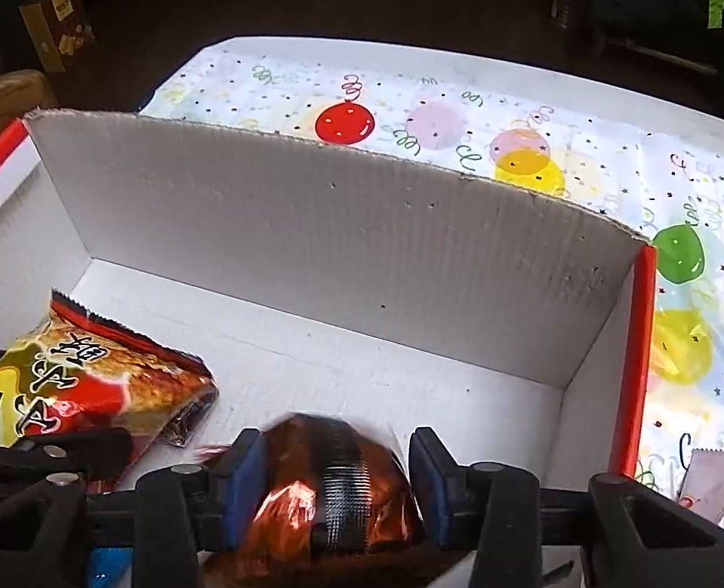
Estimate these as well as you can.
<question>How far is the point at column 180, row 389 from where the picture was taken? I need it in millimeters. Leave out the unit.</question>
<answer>192</answer>
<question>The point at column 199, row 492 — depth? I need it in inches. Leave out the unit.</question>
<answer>4</answer>
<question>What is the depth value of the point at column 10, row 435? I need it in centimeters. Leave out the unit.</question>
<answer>16</answer>
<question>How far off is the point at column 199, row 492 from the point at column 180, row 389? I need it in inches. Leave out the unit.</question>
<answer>4</answer>
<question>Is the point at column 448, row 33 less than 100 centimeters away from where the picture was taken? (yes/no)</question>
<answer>No</answer>
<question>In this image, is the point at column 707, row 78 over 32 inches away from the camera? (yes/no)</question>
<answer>Yes</answer>
